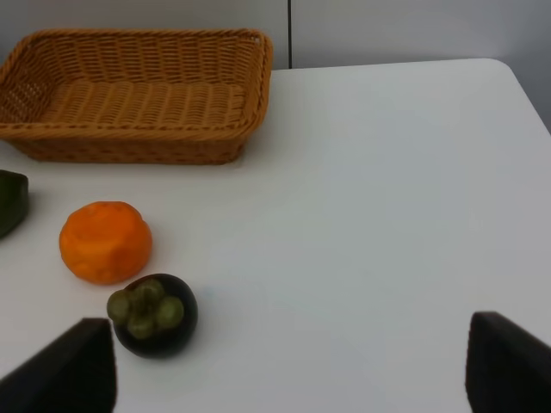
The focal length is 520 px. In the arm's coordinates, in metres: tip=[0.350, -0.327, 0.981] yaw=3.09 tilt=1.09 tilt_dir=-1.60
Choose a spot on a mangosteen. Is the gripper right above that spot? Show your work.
Mangosteen: pixel (153, 314)
Spot straight below the gripper: below the image
Gap right in the image ≈ -0.100 m
Gap up in the image ≈ 0.131 m
Image right, in the arm's axes = (cos(yaw), sin(yaw)) = (cos(3.09), sin(3.09)) = (-0.999, 0.052)
Image up, in the arm's axes = (-sin(yaw), cos(yaw)) = (-0.052, -0.999)
Move = gap right × image right + gap up × image up = -0.100 × (-0.999, 0.052) + 0.131 × (-0.052, -0.999) = (0.093, -0.136) m
Goal = tip + move = (0.350, -0.327) + (0.093, -0.136) = (0.443, -0.463) m
Distance to move = √(0.093² + (-0.136)²) = 0.165 m
Lined up (within 0.02 m)? 0.165 ≥ 0.02, so no
